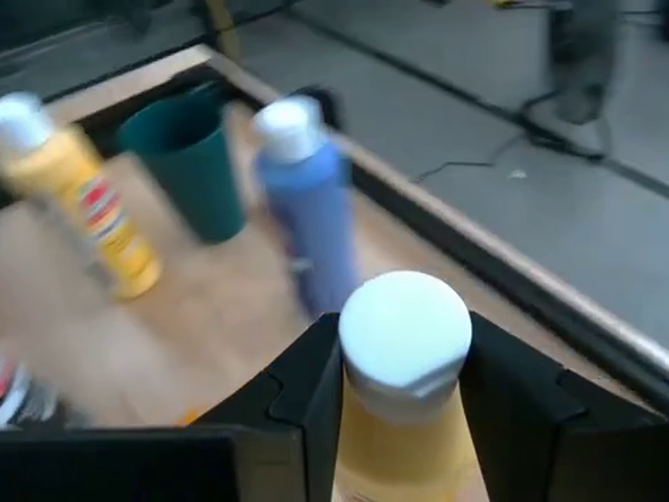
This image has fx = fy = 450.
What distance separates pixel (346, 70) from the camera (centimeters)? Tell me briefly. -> Pixel (346, 70) sits about 234 centimetres away.
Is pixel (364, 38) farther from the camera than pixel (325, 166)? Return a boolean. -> true
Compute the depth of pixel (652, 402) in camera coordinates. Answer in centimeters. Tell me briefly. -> It's roughly 26 centimetres from the lens.
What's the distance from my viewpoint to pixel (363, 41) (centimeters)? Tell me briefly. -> Roughly 253 centimetres.
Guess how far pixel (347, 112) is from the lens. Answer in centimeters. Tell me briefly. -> Around 208 centimetres.
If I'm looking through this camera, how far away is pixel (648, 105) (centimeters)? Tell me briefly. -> It's roughly 183 centimetres from the lens.
